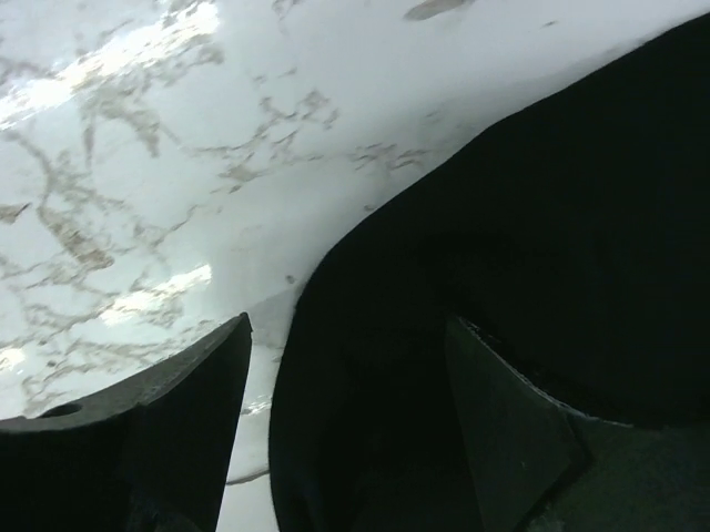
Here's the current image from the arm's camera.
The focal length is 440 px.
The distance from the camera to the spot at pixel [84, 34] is 12.1 cm.
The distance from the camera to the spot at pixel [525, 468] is 8.4 cm.
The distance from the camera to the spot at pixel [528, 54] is 13.4 cm.
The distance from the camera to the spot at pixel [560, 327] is 16.1 cm.
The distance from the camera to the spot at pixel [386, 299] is 15.4 cm.
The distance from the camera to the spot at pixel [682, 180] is 14.8 cm.
